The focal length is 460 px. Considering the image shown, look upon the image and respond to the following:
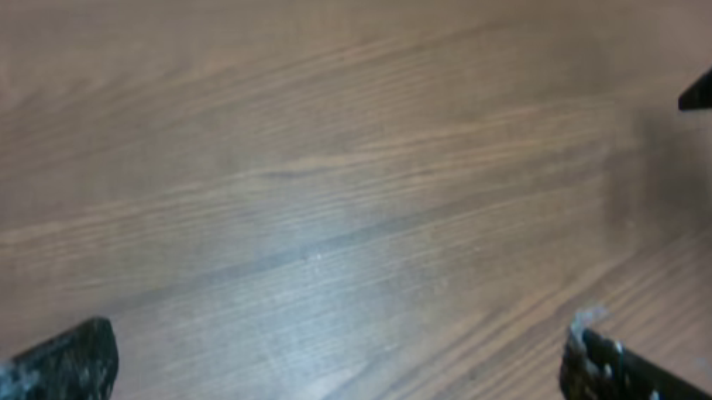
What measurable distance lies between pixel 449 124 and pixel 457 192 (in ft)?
0.236

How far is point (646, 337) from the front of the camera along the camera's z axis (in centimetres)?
36.9

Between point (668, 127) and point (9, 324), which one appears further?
point (668, 127)

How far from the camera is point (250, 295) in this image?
0.316 m

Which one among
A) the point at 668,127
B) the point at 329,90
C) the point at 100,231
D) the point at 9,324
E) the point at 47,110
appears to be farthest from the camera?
the point at 668,127

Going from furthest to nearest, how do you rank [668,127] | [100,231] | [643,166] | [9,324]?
[668,127] > [643,166] > [100,231] > [9,324]

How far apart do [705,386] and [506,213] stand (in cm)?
19.6

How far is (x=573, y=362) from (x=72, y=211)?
0.329m

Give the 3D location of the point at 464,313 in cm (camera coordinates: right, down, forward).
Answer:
(8.0, 8.4, 34.4)

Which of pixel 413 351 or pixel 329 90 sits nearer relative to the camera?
pixel 413 351

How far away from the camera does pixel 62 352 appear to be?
77 mm

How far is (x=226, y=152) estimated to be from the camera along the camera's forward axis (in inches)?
14.29

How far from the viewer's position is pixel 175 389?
281 millimetres

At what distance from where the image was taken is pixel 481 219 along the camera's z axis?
386 mm

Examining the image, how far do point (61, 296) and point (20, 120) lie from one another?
0.483 ft

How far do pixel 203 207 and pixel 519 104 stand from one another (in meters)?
0.318

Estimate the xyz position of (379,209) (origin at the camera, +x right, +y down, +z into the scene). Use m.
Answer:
(0.019, 0.007, 0.369)

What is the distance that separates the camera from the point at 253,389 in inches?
11.44

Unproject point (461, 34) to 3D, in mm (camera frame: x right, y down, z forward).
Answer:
(114, -179, 490)

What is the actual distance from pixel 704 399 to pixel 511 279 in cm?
31.0

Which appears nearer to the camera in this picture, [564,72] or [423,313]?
[423,313]

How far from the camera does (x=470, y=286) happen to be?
0.356 meters

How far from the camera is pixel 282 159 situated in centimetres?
37.1
